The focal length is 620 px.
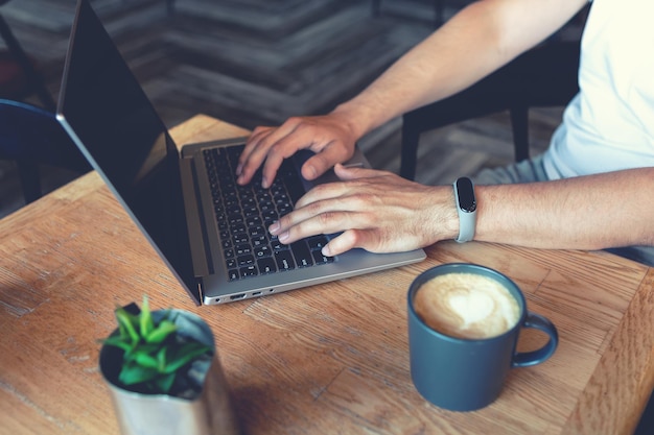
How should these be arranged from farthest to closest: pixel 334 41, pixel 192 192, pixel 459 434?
1. pixel 334 41
2. pixel 192 192
3. pixel 459 434

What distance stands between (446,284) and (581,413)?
0.18 meters

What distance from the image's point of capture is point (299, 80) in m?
3.00

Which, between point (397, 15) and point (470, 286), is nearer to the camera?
point (470, 286)

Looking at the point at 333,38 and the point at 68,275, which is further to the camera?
the point at 333,38

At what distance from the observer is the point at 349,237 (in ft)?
2.46

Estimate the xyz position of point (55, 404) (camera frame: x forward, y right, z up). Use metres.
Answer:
(0.60, -0.26, -0.18)

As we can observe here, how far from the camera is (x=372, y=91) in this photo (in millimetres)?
1130

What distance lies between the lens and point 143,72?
3.16 metres

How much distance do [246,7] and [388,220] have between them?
11.2ft

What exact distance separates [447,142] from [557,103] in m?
1.25

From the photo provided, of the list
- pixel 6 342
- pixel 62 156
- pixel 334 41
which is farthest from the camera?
pixel 334 41

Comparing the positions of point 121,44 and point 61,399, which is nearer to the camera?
point 61,399

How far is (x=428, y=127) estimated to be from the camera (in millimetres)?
1332

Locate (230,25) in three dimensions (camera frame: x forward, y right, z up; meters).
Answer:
(3.65, -0.57, 1.13)

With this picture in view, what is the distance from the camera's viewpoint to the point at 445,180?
227cm

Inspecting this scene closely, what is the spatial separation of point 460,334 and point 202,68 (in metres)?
2.89

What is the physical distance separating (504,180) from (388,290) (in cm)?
55

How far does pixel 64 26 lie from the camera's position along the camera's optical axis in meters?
3.73

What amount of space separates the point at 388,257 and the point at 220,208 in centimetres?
26

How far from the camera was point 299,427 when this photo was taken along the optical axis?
58cm

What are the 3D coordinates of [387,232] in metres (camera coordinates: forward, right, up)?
(0.78, 0.08, -0.02)

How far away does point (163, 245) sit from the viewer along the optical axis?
0.66 m
